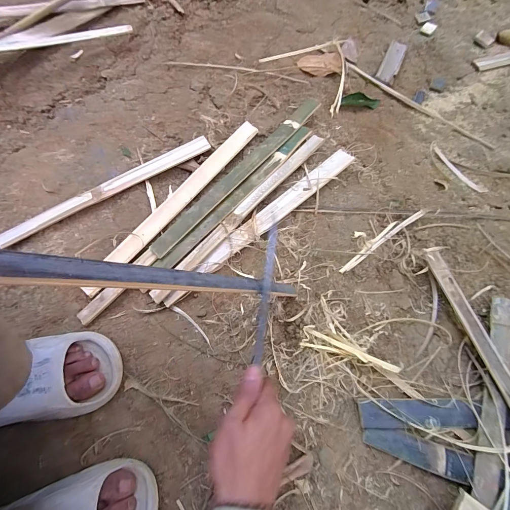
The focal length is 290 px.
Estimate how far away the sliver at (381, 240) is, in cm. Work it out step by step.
Opposite edges: (339, 271), (421, 210)
Real span: about 16.7 cm
Apparent span = sqrt((421 - 339)^2 + (271 - 210)^2) = 102 px
Distance = focal length * real span / apparent span = 290 * 16.7 / 102 = 47.5 cm
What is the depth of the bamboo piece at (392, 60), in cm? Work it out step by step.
Opposite edges: (402, 43), (382, 82)
Real span: about 9.1 cm
Apparent span = sqrt((402 - 382)^2 + (82 - 43)^2) = 44 px
Distance = focal length * real span / apparent span = 290 * 9.1 / 44 = 60.0 cm
